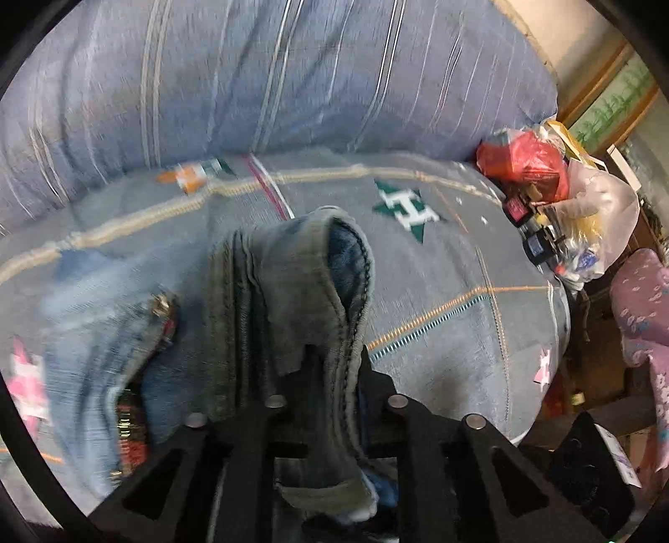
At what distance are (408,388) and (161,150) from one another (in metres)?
0.36

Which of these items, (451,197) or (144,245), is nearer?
(144,245)

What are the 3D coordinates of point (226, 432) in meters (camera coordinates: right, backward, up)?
(-0.032, -0.064, -0.045)

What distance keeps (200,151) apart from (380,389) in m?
0.33

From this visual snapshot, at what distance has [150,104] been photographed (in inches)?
6.91

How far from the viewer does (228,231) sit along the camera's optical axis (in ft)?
0.69

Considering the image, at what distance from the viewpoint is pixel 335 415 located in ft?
0.31

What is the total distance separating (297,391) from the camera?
0.09 metres

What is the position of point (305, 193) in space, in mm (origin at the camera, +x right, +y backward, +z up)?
(-28, -259, 96)

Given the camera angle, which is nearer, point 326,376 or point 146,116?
point 326,376

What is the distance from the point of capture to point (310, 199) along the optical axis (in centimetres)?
25.5

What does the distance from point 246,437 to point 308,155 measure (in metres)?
0.33

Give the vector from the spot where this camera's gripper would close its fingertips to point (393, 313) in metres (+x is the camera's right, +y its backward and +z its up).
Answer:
(0.052, -0.083, 0.009)

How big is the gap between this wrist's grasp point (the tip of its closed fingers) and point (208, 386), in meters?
0.08

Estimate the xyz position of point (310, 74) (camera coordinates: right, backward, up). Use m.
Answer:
(-0.028, -0.243, 0.264)

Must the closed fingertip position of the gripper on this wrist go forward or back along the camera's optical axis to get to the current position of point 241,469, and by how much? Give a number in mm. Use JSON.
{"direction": "back", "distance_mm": 82}

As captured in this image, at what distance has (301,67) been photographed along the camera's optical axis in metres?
0.23

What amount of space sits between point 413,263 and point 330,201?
106 millimetres

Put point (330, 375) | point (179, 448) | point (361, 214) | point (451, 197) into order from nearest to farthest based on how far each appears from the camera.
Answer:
point (179, 448)
point (330, 375)
point (361, 214)
point (451, 197)

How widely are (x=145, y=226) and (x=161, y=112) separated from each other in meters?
0.14

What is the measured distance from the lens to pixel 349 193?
0.28 m

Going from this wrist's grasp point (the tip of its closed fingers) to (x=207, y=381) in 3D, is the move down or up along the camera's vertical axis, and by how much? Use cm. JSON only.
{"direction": "down", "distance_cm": 2.5}

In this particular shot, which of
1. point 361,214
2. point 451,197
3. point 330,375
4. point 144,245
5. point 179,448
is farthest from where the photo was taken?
point 451,197

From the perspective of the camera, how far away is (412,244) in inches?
10.22

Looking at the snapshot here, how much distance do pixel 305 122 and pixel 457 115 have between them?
0.33 m

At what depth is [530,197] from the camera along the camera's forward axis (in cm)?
36.3

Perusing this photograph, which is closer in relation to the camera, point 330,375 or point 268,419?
point 268,419
